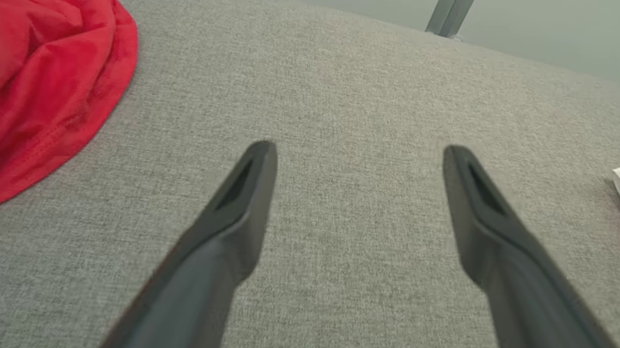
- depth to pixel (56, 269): 0.176 metres
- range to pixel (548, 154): 0.301 metres
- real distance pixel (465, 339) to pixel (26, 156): 0.215 metres
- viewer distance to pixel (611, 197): 0.286 metres
